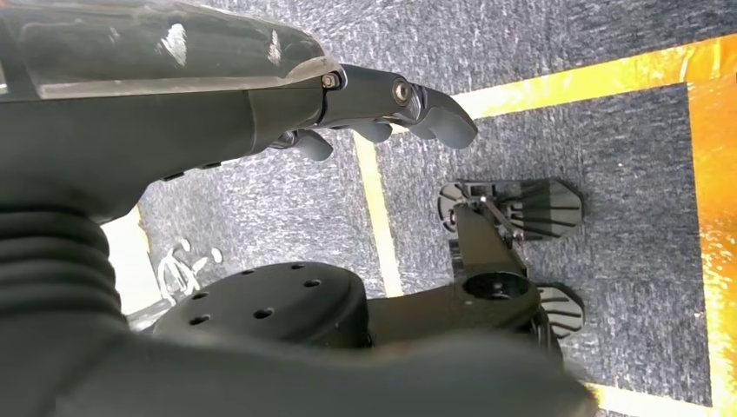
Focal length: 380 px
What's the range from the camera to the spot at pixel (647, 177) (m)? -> 0.456
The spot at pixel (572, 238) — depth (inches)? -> 20.5
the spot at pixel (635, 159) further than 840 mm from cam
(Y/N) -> N
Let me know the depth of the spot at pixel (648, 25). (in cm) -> 42.2
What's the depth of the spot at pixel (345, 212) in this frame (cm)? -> 74.1
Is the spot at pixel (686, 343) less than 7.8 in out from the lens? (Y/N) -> N
